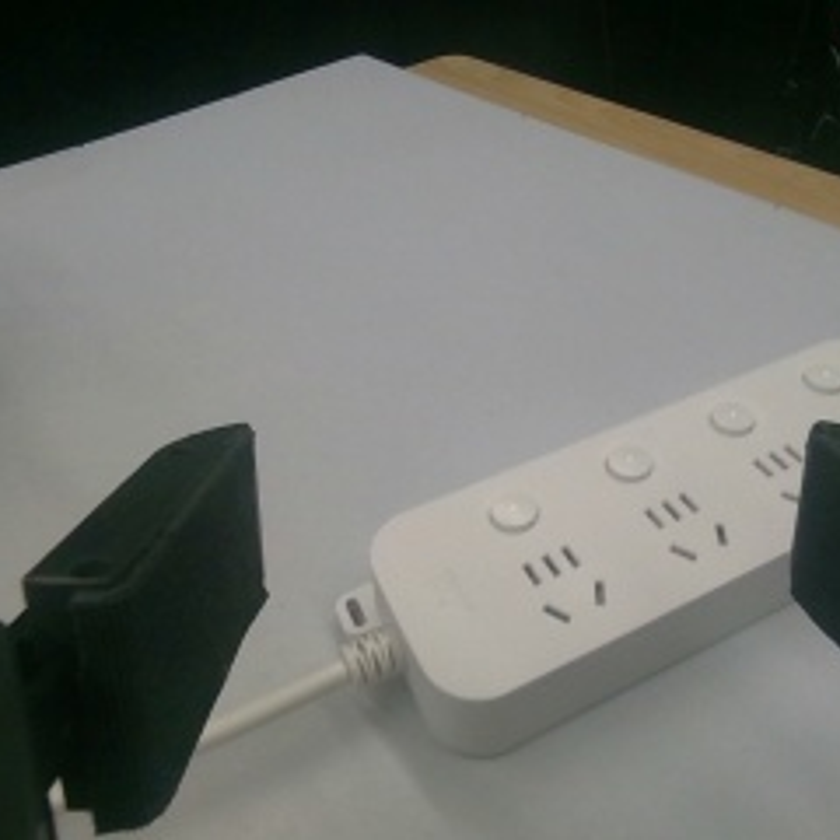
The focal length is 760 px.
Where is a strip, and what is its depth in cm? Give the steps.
Position in the image: (684, 526)
Edge pixels: (644, 418), (729, 628)
Apparent size = √((729 - 644)² + (628 - 418)²) = 227 px
Physical size ≈ 7.0 cm
Distance from the camera = focal length × physical size / apparent size = 760 × 7.0 / 227 = 23.4 cm
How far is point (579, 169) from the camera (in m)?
0.455
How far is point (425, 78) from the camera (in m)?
0.637
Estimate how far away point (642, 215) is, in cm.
41.2
